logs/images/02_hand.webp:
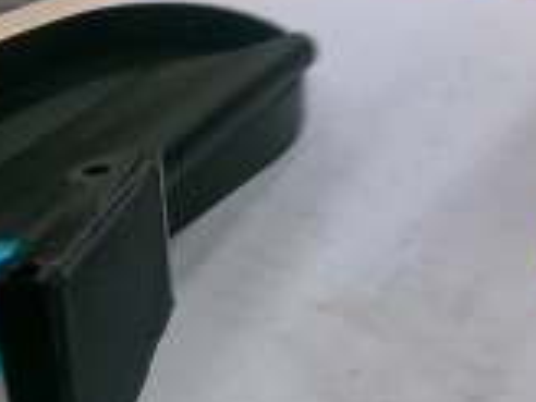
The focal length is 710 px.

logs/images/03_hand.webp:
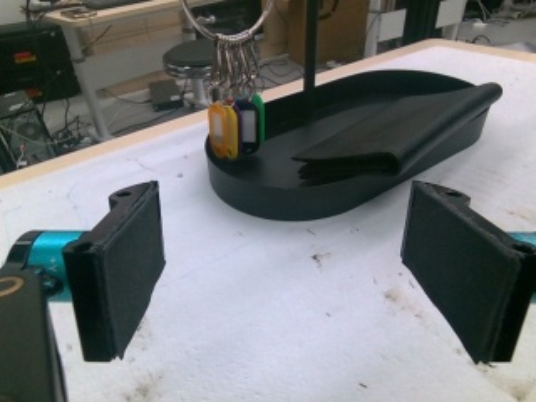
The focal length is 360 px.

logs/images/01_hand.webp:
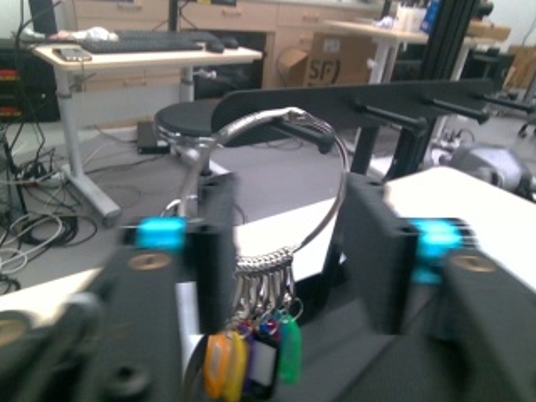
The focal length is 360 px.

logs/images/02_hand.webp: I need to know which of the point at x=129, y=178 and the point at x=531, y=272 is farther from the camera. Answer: It's the point at x=531, y=272.
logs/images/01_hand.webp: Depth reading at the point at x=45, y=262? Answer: Looks like 1.223 meters.
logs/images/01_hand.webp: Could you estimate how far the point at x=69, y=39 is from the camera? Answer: The depth is 1.255 meters.
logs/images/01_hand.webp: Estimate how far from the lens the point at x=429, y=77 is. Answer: It's roughly 1.205 meters from the lens.
